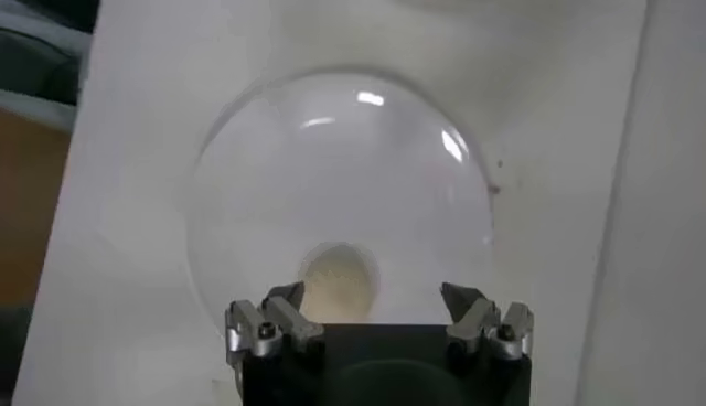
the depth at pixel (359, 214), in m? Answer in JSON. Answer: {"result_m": 0.380}
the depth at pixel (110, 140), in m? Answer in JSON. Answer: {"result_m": 0.350}
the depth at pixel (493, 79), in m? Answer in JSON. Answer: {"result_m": 0.401}
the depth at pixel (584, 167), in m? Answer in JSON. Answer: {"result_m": 0.419}
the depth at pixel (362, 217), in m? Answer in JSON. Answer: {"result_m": 0.380}
